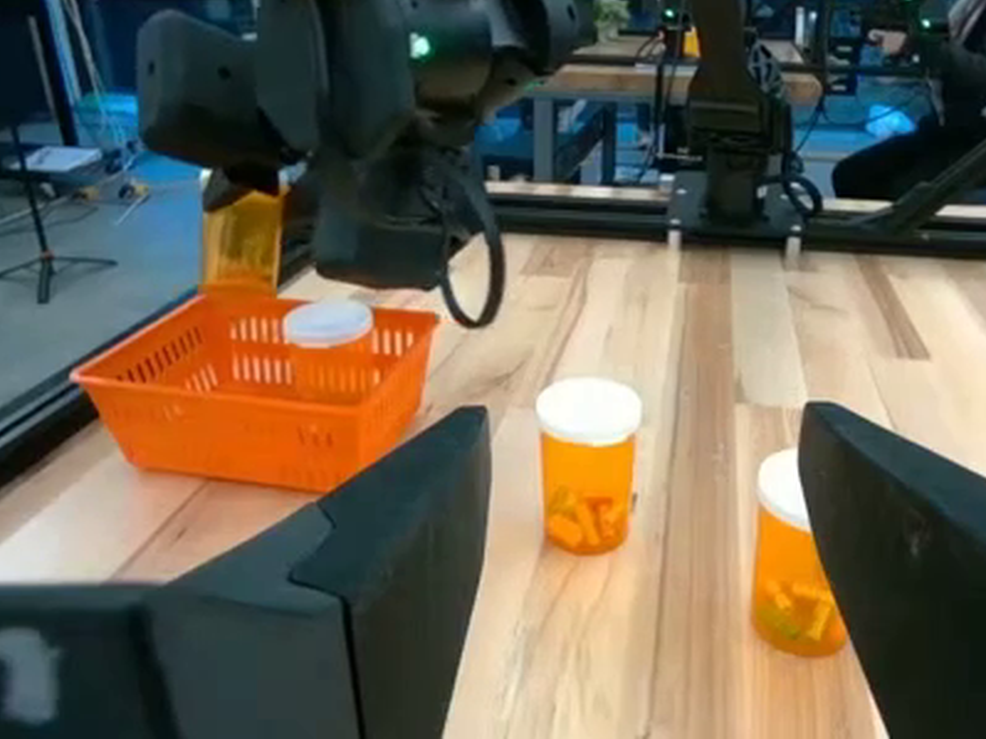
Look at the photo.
Question: If I poke the round white cap at pixel <779, 468> on its left side, will it slide toward the centre of the photo?
A: no B: yes
Answer: A

Question: If a marble started at the orange basket at pixel <208, 416> and rolled straight toward the right edge of the photo, would it cross the photo's centre line?
A: yes B: no
Answer: A

Question: Does the right side of the frame lie nearer to the round white cap at pixel <779, 468> than the left side does?
A: yes B: no
Answer: A

